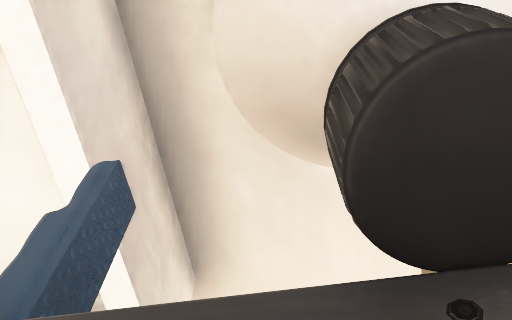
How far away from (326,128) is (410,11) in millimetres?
23

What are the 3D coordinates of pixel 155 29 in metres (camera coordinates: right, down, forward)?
(-0.065, -0.085, 0.315)

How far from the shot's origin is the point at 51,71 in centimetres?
18.4

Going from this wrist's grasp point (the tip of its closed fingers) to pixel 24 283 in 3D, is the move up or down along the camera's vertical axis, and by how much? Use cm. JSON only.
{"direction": "down", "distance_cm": 2.8}

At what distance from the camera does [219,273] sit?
40.1 centimetres

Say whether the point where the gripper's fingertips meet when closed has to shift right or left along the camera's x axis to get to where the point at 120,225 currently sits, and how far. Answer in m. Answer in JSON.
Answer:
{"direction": "left", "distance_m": 0.054}

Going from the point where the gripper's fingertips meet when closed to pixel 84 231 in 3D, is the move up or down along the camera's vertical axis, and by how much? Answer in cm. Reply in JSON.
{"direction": "down", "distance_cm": 1.9}

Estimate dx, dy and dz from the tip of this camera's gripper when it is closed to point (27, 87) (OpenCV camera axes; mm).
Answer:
(-98, -28, 23)

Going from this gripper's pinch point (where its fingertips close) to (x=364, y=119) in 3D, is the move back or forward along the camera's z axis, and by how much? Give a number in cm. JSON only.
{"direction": "back", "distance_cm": 9.9}

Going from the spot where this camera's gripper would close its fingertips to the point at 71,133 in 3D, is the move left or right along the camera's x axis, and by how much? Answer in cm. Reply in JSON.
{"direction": "left", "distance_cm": 8.4}

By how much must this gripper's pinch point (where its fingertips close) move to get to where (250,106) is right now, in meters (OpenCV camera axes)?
(-0.012, -0.016, -0.023)

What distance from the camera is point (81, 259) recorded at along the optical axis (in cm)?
12.8

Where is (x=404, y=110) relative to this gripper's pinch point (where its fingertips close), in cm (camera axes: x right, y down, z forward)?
(0.9, -0.7, -10.0)

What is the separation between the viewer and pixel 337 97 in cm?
7.9

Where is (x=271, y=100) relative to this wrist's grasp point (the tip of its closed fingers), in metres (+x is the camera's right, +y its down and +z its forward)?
(-0.006, -0.016, -0.038)

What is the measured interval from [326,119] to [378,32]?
0.053 feet

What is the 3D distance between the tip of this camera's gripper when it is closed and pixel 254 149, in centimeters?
18.9

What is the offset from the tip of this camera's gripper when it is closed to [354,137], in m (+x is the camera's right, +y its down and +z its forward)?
(0.003, -0.003, -0.098)

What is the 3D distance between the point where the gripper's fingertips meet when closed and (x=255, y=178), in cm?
20.0

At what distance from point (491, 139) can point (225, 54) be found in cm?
8.9
